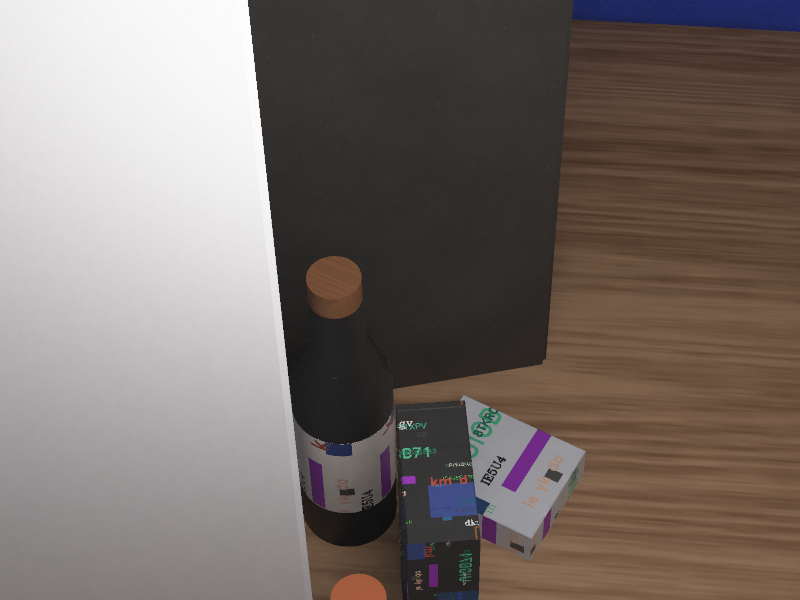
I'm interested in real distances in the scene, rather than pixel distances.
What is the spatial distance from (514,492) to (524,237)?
0.520ft

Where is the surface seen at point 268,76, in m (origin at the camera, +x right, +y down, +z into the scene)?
(-0.070, -0.119, 0.987)

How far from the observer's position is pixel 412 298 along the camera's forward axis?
1.160 m

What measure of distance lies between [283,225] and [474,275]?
0.138 m

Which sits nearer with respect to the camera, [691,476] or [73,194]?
[73,194]

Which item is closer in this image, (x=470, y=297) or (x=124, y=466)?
(x=124, y=466)

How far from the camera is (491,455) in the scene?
1.164 metres

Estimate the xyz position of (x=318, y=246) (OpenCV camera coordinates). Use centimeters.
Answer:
(-4.9, -3.2, 110.3)

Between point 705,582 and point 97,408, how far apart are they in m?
0.536

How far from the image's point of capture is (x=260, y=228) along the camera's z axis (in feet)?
2.159

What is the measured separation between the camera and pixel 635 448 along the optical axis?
47.22 inches

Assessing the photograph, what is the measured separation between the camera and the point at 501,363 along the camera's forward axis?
4.045ft

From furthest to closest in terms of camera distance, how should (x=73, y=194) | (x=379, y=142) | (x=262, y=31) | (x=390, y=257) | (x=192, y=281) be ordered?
(x=390, y=257), (x=379, y=142), (x=262, y=31), (x=192, y=281), (x=73, y=194)

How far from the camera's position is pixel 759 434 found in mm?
1205

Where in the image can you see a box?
(437,503)

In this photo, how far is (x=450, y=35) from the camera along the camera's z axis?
0.989m

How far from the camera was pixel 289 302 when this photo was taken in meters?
1.139

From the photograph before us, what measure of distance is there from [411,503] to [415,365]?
0.262 m
